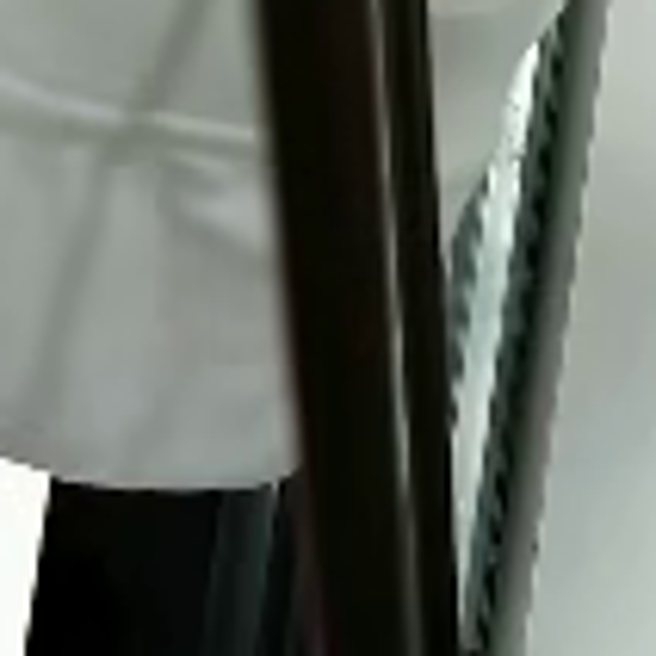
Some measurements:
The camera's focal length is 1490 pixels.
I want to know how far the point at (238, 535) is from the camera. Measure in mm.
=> about 300 mm
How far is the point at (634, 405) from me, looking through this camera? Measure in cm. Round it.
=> about 33 cm
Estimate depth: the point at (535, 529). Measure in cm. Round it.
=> about 32 cm
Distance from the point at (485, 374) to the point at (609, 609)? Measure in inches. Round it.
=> about 2 in
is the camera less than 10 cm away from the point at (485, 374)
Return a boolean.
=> false
